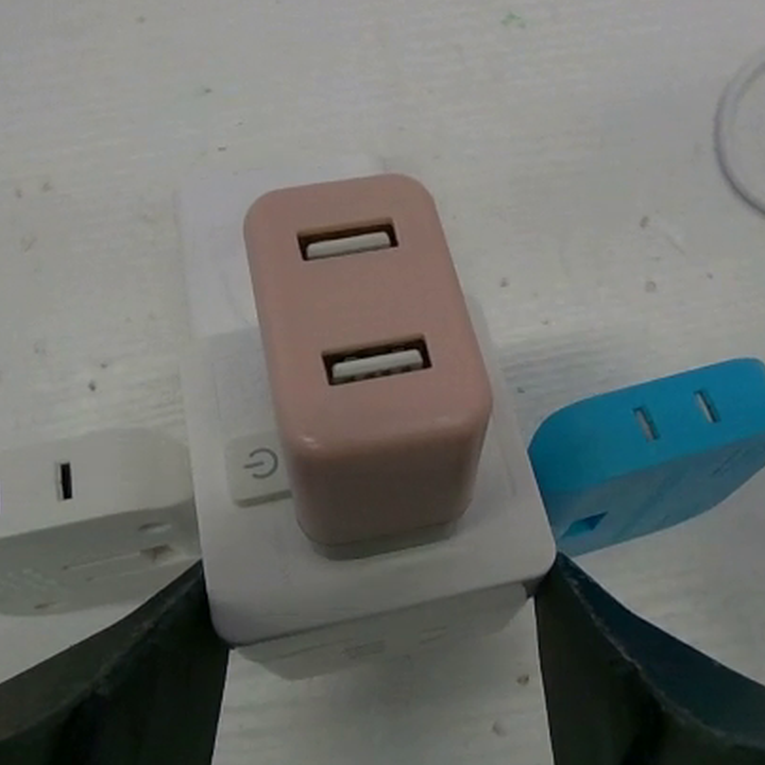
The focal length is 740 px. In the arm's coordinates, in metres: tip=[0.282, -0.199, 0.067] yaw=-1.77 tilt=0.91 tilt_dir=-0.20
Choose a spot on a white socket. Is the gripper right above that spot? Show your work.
White socket: pixel (382, 586)
Where the gripper would land: (390, 566)
Offset right in the picture: about 0.000 m
Offset up in the picture: about 0.000 m
Picture right, in the arm's axes = (cos(yaw), sin(yaw)) = (cos(-1.77), sin(-1.77)) = (-0.198, -0.980)
Picture up, in the arm's axes = (-sin(yaw), cos(yaw)) = (0.980, -0.198)
Move = offset right * picture right + offset up * picture up = 0.000 * (-0.198, -0.980) + 0.000 * (0.980, -0.198) = (0.000, 0.000) m
Goal = tip + move = (0.282, -0.199) + (0.000, 0.000) = (0.282, -0.199) m
Distance to move = sqrt(0.000^2 + 0.000^2) = 0.000 m
Lined up (within 0.02 m)? 0.000 < 0.02, so yes
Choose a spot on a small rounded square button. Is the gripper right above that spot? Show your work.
Small rounded square button: pixel (235, 492)
Where the gripper would land: (390, 566)
Offset right in the picture: about -0.024 m
Offset up in the picture: about 0.014 m
Picture right, in the arm's axes = (cos(yaw), sin(yaw)) = (cos(-1.77), sin(-1.77)) = (-0.198, -0.980)
Picture up, in the arm's axes = (-sin(yaw), cos(yaw)) = (0.980, -0.198)
Move = offset right * picture right + offset up * picture up = -0.024 * (-0.198, -0.980) + 0.014 * (0.980, -0.198) = (0.018, 0.021) m
Goal = tip + move = (0.282, -0.199) + (0.018, 0.021) = (0.300, -0.178) m
Distance to move = sqrt(0.018^2 + 0.021^2) = 0.028 m
Lined up (within 0.02 m)? 0.028 >= 0.02, so no
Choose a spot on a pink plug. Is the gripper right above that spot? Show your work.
Pink plug: pixel (373, 363)
Where the gripper would land: (390, 566)
Offset right in the picture: about 0.000 m
Offset up in the picture: about 0.031 m
Picture right, in the arm's axes = (cos(yaw), sin(yaw)) = (cos(-1.77), sin(-1.77)) = (-0.198, -0.980)
Picture up, in the arm's axes = (-sin(yaw), cos(yaw)) = (0.980, -0.198)
Move = offset right * picture right + offset up * picture up = 0.000 * (-0.198, -0.980) + 0.031 * (0.980, -0.198) = (0.030, -0.006) m
Goal = tip + move = (0.282, -0.199) + (0.030, -0.006) = (0.312, -0.205) m
Distance to move = sqrt(0.030^2 + (-0.006)^2) = 0.031 m
Lined up (within 0.02 m)? 0.031 >= 0.02, so no
